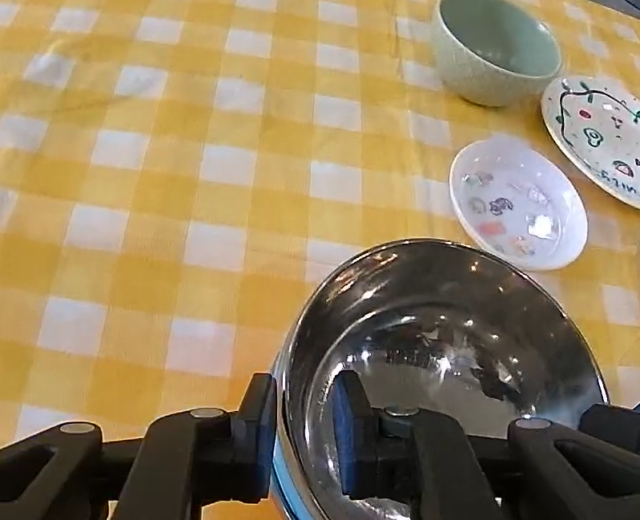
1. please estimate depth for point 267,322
29.5 cm.
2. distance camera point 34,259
28.2 cm.
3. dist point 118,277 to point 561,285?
25.6 cm.
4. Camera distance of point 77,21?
37.6 cm.
